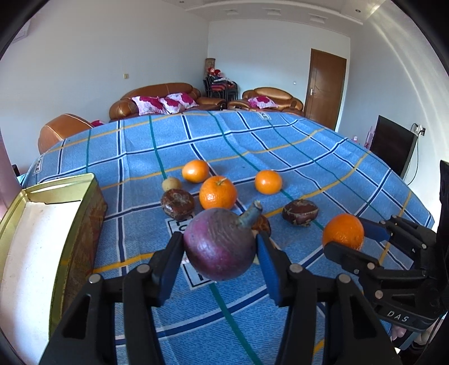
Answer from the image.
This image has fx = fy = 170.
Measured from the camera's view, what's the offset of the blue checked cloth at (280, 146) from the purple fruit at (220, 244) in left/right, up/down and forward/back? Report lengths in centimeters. 14.7 to the right, then 14.1 up, then 28.9 forward
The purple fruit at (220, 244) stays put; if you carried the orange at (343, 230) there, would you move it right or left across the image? left
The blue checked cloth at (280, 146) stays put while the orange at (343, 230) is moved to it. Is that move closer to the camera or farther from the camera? farther
